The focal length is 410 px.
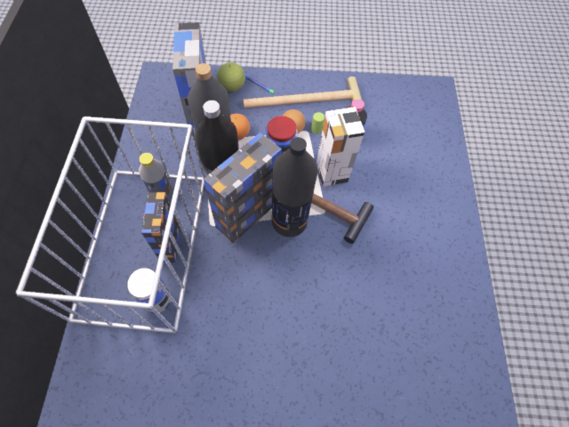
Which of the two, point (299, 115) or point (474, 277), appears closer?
point (474, 277)

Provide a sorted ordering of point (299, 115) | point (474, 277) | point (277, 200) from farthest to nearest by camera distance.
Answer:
point (299, 115) → point (474, 277) → point (277, 200)

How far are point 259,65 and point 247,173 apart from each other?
68.81 inches

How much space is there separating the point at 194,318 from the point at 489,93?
2.15 m

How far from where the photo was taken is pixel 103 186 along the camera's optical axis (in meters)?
1.27

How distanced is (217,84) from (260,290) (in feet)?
1.51

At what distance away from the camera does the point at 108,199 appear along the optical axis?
1.00 meters

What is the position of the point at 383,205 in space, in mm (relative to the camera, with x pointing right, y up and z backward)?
(247, 19, -1038)

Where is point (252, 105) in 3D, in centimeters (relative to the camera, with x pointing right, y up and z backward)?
(-9.0, 30.5, -115.0)

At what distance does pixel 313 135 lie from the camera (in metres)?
1.13

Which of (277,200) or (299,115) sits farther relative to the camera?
(299,115)

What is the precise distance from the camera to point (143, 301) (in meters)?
0.80

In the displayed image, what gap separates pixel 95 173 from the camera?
1212 millimetres

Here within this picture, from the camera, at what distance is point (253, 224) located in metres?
0.99

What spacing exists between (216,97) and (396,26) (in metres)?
2.10

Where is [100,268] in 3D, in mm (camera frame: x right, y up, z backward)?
(-430, -128, -931)

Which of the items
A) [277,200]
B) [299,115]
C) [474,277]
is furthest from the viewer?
[299,115]

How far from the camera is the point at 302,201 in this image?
83.7cm

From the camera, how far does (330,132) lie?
900mm

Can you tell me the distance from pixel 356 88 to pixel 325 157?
322mm

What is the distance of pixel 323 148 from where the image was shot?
0.98 metres

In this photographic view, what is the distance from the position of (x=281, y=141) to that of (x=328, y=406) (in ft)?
1.88
